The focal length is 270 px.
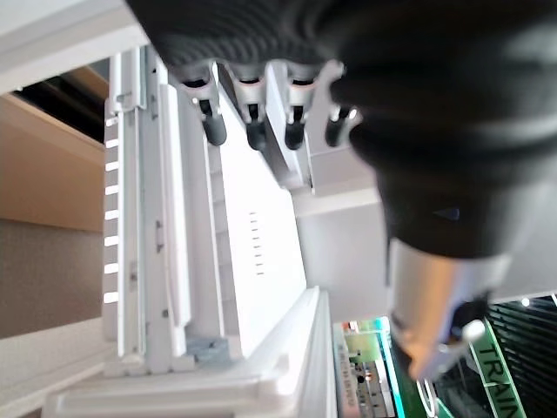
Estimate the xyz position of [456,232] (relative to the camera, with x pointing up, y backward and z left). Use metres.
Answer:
(-0.002, -0.067, -0.042)

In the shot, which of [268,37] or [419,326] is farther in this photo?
[419,326]

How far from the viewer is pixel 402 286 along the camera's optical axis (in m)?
0.086

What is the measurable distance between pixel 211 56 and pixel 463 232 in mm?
80

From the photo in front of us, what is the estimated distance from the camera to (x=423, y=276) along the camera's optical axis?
0.259ft

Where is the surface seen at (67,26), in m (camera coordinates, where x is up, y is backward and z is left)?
(0.114, -0.155, 0.125)

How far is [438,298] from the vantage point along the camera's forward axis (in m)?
0.081

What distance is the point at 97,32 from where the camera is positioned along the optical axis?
15.3cm

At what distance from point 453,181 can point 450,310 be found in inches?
1.77

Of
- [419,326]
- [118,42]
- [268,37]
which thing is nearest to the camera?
[268,37]

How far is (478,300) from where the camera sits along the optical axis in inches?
3.13

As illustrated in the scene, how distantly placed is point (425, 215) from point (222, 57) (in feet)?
0.223

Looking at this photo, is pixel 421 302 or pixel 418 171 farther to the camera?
pixel 421 302

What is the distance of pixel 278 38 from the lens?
0.064 metres

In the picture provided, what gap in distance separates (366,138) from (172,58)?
0.058m

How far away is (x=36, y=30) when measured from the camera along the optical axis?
6.08 inches

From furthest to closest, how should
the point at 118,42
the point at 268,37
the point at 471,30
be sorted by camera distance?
1. the point at 118,42
2. the point at 268,37
3. the point at 471,30

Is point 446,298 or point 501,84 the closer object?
point 501,84

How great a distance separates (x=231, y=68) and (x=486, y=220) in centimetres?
9.9

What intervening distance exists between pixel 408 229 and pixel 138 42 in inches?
7.27

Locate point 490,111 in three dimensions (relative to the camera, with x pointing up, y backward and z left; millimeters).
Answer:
(20, -49, -37)

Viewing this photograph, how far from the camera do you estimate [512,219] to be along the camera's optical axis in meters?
0.063

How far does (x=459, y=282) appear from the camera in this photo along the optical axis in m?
0.076
